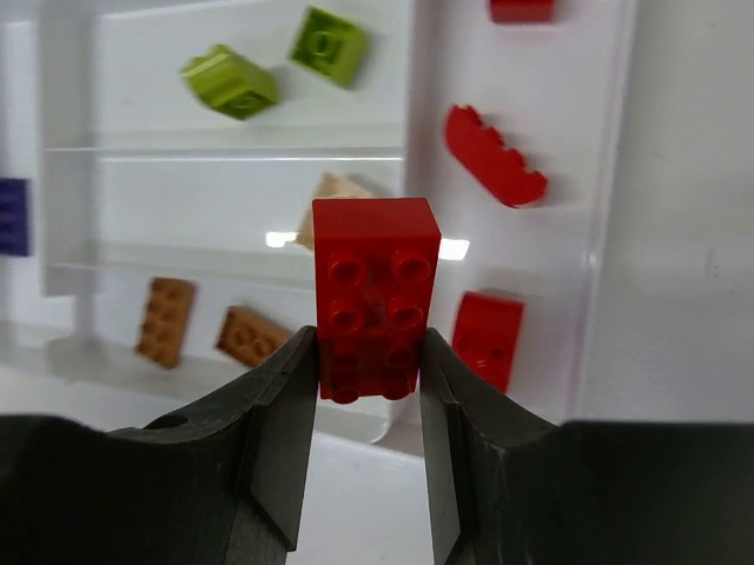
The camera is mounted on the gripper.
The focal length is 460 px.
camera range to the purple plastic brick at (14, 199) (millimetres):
367
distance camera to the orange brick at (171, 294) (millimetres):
320
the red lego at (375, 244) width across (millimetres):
30
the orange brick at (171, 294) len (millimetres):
62
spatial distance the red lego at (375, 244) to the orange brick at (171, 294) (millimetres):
255
